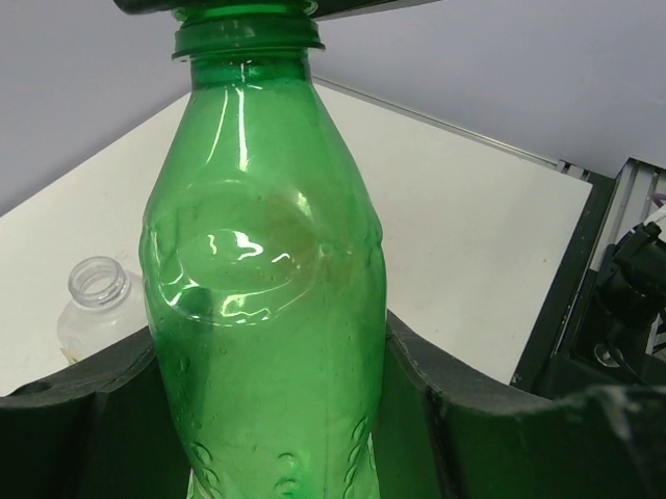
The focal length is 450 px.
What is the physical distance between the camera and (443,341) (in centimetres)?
53.3

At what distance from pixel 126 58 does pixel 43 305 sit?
415 mm

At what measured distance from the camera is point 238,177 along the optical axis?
8.3 cm

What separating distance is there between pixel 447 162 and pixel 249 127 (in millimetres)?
695

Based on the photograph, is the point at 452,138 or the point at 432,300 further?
the point at 452,138

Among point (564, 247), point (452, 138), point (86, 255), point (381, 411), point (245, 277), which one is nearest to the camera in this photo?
point (381, 411)

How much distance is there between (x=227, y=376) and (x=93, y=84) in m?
0.742

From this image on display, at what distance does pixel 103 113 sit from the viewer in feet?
2.332

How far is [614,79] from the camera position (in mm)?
683

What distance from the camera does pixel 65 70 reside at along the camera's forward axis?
0.622m

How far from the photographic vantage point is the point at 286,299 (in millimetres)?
85

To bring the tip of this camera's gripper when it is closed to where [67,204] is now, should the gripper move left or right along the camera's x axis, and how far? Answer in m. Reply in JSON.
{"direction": "left", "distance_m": 0.382}

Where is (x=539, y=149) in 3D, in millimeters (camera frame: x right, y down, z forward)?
(360, -176, 813)

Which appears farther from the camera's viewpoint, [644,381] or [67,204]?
[67,204]

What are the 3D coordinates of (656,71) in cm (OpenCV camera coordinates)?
(44.6, -24.7, 65.2)

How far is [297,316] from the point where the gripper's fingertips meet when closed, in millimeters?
64

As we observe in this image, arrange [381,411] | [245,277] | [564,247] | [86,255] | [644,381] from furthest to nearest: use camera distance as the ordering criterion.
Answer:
[564,247] → [86,255] → [644,381] → [245,277] → [381,411]

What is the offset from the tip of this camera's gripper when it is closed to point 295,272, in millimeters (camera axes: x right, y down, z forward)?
(8, -14, -64)

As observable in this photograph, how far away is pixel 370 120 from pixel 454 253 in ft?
1.035

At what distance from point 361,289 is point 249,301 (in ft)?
0.079

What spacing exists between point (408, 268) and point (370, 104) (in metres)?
0.382

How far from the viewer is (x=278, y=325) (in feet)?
0.277

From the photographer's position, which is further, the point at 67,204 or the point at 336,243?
the point at 67,204

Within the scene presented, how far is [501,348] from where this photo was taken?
1.747 ft

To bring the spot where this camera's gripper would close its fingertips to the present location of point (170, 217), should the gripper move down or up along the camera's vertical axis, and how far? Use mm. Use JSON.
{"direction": "up", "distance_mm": 25}

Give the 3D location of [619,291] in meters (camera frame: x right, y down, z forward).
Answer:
(0.322, 0.048, 0.525)

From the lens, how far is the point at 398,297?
1.867ft
